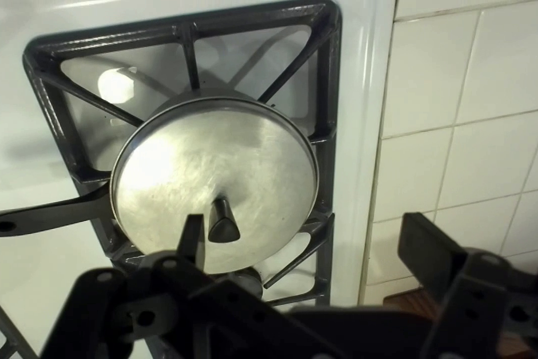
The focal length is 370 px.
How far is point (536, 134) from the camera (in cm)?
40.8
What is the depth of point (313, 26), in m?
0.30
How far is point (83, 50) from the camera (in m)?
0.29
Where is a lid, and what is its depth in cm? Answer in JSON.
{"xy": [212, 149], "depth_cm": 25.3}
